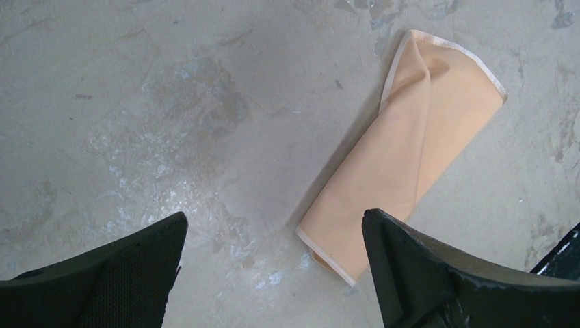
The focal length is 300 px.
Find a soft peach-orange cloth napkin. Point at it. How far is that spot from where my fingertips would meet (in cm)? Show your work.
Where the fingertips would meet: pixel (278, 216), depth ≈ 14.8 cm
Soft peach-orange cloth napkin: pixel (444, 93), depth ≈ 29.3 cm
Ahead = object depth − fingertip depth = 29.3 − 14.8 = 14.5 cm
Right of the fingertips ≈ 15.8 cm
Down from the fingertips ≈ -9.8 cm
Straight-line distance = √(ahead² + right² + down²) = √(14.5² + 15.8² + (-9.8)²) = 23.6 cm
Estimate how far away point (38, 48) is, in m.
0.244
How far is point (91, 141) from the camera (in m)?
0.262
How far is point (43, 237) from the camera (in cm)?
26.4
